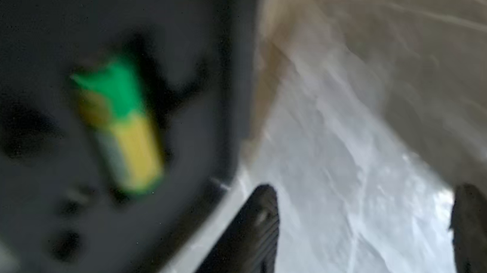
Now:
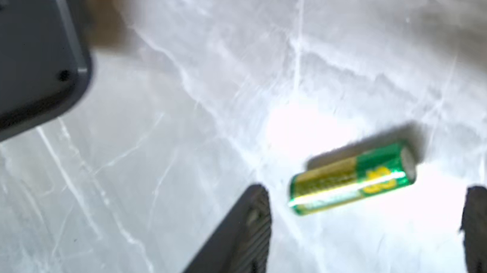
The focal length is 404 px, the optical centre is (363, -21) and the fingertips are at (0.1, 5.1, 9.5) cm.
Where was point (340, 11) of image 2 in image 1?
[410, 208]
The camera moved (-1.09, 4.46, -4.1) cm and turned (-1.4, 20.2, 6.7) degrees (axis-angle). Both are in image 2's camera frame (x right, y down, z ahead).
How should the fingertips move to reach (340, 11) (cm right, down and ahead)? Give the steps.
Same point in image 1: (410, 208)
Lens distortion: small
Corrected for the turn = (410, 208) rotated by (1.4, -20.2, -6.7) degrees = (292, 199)
Parallax in y = 199 - 11 = 188 px
Pixels from centre = 199 - (-21) = 220 px
Depth = (focal length · move down - pixels from centre · move ahead) / parallax = (404 · 4.46 - 220 · (-4.1)) / 188 = (1801.84 - (-902)) / 188 = 2703.84 / 188 = 14.4 cm
Right of the camera = (x - centre x) · depth / focal length = (340 - 363) · 14.4 / 404 = -0.8 cm
Down from the camera = (y - centre y) · depth / focal length = (11 - (-21)) · 14.4 / 404 = 1.1 cm
Offset = (right, down, depth) - fingertips = (-0.8, 1.1, 14.4) - (0.1, 5.1, 9.5) = (-0.9, -4.0, 4.9) cm
Between the fingers? no
